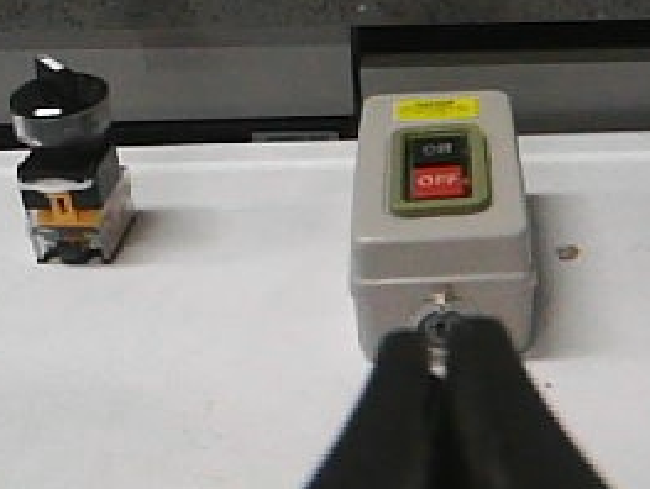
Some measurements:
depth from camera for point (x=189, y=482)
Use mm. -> 372 millimetres.
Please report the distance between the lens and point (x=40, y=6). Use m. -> 0.506 metres.
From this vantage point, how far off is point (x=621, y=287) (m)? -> 0.432 metres.
